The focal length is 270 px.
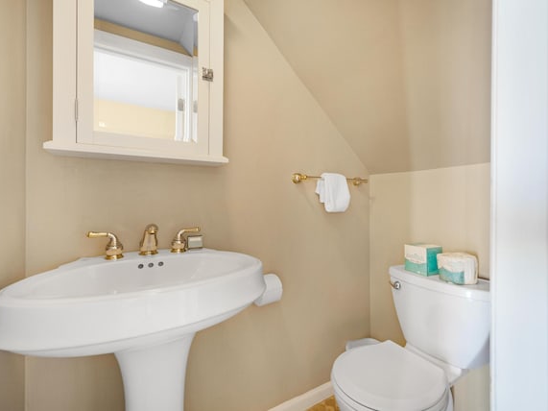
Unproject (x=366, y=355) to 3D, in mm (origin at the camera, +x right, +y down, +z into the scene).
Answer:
(388, 635, 1142)

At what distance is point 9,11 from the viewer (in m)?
0.75

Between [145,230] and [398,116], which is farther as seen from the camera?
[398,116]

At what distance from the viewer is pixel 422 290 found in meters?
1.16

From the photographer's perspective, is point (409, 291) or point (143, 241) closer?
point (143, 241)

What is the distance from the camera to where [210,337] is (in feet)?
3.75

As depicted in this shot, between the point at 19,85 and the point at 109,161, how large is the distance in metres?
0.31

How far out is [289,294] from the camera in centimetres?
138

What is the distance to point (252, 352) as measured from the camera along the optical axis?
126 cm

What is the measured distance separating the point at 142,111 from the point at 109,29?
280mm

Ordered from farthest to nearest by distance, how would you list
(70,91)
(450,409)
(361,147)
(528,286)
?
(361,147), (450,409), (70,91), (528,286)

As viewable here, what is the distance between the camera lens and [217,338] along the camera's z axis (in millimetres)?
1160

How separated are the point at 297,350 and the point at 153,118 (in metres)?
1.30

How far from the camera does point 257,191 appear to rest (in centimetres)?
129

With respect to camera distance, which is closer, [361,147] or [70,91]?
[70,91]

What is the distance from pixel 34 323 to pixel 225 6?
1338mm

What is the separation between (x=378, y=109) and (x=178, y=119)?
0.97 metres

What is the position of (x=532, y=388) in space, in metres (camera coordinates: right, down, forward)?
(0.26, 0.18, 0.27)

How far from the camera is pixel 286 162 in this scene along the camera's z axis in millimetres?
1379

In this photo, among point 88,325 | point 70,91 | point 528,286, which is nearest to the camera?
point 528,286

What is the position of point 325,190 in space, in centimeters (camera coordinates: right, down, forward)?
(27, -8, 143)

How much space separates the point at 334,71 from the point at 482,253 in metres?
1.06

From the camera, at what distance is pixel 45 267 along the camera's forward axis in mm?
841
